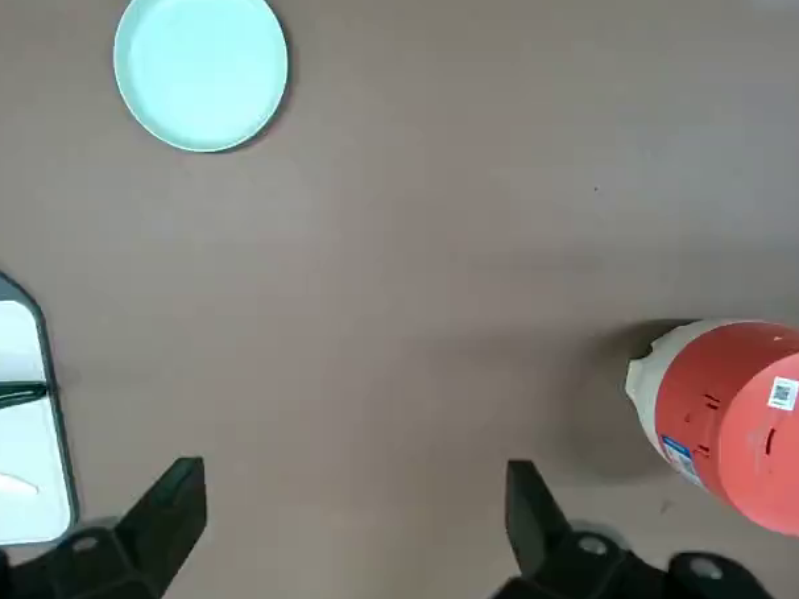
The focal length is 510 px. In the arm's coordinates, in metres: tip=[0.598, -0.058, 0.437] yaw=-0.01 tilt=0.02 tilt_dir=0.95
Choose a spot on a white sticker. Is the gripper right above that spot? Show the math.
White sticker: pixel (783, 393)
Spot straight below the gripper: (381, 302)
Offset right in the picture: about 0.337 m
Offset up in the picture: about -0.058 m
Picture right, in the arm's axes = (cos(yaw), sin(yaw)) = (cos(-0.01), sin(-0.01)) = (1.000, -0.010)
Picture up, in the arm's axes = (-sin(yaw), cos(yaw)) = (0.010, 1.000)
Move = offset right * picture right + offset up * picture up = 0.337 * (1.000, -0.010) + (-0.058) * (0.010, 1.000) = (0.336, -0.061) m
Goal = tip + move = (0.598, -0.058) + (0.336, -0.061) = (0.934, -0.119) m
Distance to move = sqrt(0.336^2 + (-0.061)^2) = 0.341 m
Lined up (within 0.02 m)? 0.341 >= 0.02, so no
